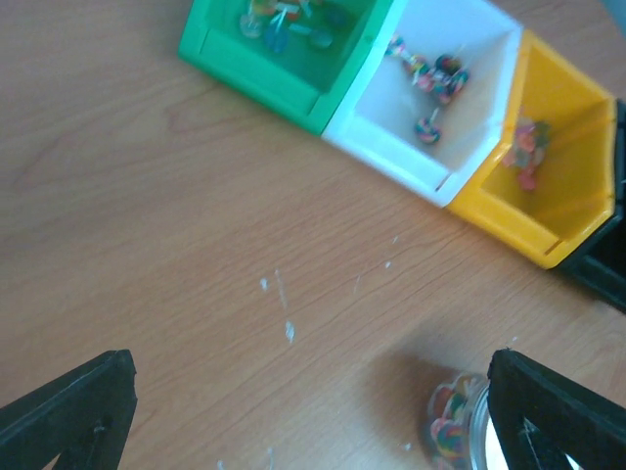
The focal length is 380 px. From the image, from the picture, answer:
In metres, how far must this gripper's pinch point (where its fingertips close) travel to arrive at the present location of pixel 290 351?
0.182

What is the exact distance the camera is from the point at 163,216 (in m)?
0.266

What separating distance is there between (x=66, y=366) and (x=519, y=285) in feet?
1.229

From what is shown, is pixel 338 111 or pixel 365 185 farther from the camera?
pixel 365 185

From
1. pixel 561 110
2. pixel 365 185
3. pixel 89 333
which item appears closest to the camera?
pixel 89 333

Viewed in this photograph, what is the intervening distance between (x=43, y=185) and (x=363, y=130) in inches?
8.87

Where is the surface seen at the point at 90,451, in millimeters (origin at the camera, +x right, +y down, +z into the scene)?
(-46, 45, 80)

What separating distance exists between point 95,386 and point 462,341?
0.307 meters

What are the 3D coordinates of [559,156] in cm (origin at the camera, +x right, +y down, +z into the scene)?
(25.8, -8.3, 38.9)

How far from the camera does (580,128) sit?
1.244ft

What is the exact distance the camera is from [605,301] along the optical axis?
35.4cm

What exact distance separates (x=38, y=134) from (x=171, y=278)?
13.0 centimetres

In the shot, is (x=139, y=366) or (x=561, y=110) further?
(x=561, y=110)

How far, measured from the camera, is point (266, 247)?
0.286 meters

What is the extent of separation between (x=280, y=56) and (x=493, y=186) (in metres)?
0.241

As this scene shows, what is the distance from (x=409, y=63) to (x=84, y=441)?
0.402 meters

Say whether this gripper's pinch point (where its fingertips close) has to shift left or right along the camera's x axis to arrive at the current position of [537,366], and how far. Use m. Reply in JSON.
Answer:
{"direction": "right", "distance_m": 0.047}

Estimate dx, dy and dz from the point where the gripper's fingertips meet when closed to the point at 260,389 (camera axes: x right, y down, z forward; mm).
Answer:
(-33, 68, 162)

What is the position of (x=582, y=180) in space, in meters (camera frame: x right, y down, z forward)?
(0.251, -0.052, 0.348)

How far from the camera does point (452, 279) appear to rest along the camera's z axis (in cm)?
33.8

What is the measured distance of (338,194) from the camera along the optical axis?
0.321 meters

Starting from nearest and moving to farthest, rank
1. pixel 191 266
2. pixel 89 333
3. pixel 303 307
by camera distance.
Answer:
pixel 89 333
pixel 191 266
pixel 303 307

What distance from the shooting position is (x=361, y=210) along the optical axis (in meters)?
0.325

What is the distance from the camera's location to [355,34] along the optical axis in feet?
0.956

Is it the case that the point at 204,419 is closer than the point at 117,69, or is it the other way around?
the point at 204,419

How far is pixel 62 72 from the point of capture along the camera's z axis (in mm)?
269

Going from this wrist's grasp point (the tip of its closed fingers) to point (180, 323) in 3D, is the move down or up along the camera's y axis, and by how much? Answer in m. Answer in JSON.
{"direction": "down", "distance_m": 0.023}
